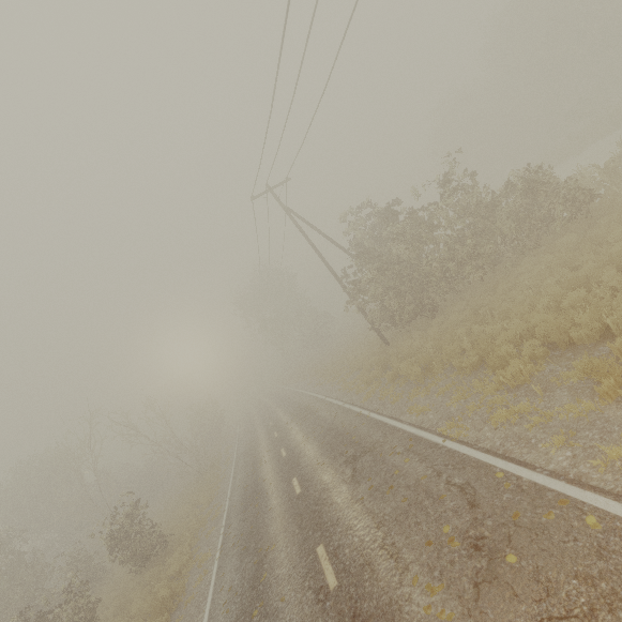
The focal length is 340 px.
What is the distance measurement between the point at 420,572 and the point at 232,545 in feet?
28.4

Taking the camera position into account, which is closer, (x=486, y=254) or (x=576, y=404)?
(x=576, y=404)

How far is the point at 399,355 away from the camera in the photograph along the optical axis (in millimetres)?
15378

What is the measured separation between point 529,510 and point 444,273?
13231 mm

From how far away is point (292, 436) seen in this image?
58.7 feet

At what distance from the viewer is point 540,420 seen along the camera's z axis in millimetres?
6261

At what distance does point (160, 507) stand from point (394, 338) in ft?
97.6

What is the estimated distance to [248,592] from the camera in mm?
8185

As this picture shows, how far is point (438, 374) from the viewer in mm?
11723

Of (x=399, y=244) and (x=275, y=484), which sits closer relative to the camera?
(x=275, y=484)

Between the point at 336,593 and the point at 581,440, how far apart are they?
4.95m

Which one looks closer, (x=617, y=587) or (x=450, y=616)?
(x=617, y=587)

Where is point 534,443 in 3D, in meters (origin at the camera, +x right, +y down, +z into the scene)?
(4.02, 2.39, 5.94)

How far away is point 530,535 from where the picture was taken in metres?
4.38

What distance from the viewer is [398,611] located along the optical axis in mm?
4763

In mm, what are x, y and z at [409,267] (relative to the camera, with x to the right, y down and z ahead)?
(5379, -2345, 18492)

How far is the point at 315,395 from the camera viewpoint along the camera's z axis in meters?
23.5

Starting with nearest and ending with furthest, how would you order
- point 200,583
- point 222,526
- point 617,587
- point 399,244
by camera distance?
point 617,587 < point 200,583 < point 222,526 < point 399,244

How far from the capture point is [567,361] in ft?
23.8

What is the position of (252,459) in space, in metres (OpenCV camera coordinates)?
(-3.49, 8.96, 20.37)

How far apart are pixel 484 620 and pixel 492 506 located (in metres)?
1.66

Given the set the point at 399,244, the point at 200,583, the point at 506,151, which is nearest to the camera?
the point at 200,583

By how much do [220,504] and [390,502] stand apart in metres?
14.2
